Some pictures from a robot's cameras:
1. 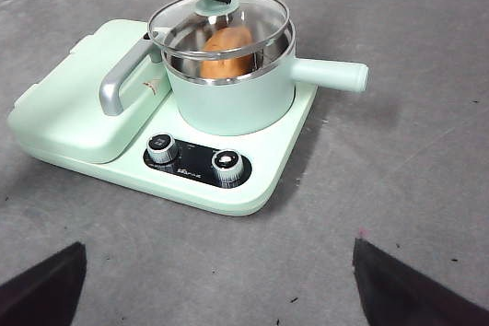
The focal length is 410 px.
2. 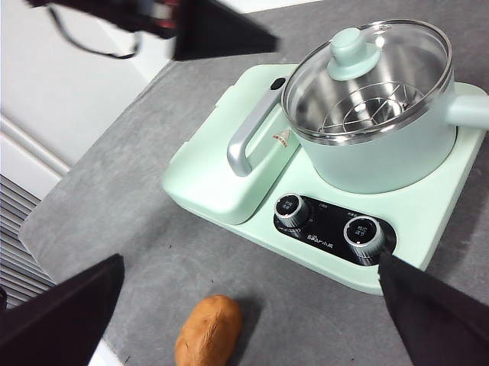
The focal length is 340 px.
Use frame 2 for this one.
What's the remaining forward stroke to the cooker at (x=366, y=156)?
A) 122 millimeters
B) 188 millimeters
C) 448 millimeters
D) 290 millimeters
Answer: B
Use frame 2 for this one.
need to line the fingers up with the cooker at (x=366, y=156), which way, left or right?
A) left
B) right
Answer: B
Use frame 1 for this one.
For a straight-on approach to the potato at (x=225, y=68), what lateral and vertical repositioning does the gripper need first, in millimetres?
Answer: 6 millimeters right, then 1 millimeter up
